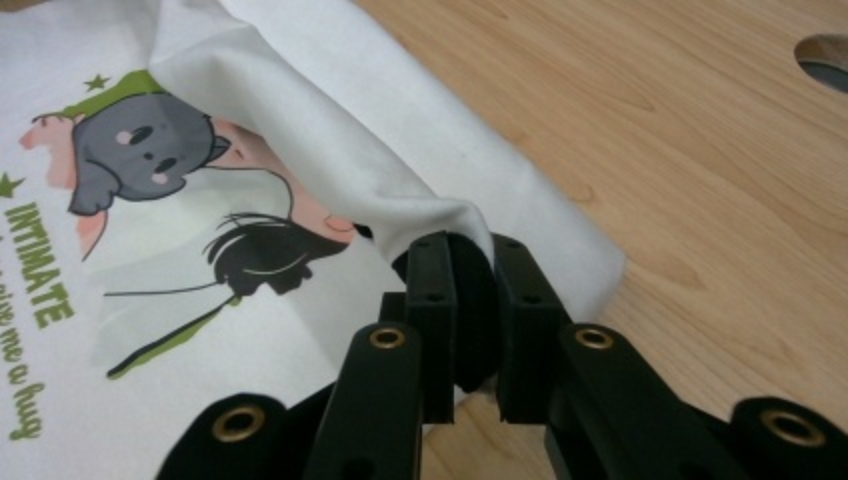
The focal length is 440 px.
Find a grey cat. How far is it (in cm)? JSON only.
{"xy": [145, 141], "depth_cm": 20.0}
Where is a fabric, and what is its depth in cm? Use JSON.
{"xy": [193, 315], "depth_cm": 15.6}
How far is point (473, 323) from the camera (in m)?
0.087
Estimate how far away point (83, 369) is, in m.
0.147
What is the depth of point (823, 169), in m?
0.185
